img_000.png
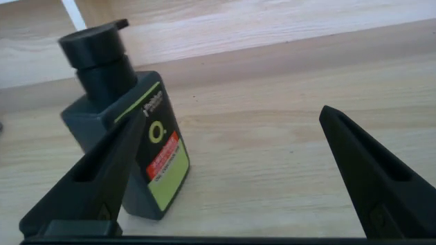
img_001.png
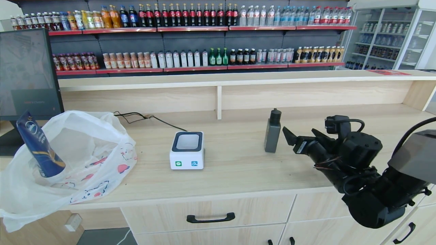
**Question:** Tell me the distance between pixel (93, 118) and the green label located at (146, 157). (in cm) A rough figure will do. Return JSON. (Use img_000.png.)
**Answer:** {"answer_cm": 4}

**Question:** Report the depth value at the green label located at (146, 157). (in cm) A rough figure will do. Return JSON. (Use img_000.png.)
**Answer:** {"answer_cm": 15}

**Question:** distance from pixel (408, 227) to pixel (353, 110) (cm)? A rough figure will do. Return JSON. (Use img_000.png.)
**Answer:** {"answer_cm": 20}

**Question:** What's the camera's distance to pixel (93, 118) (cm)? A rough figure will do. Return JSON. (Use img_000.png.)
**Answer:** {"answer_cm": 12}

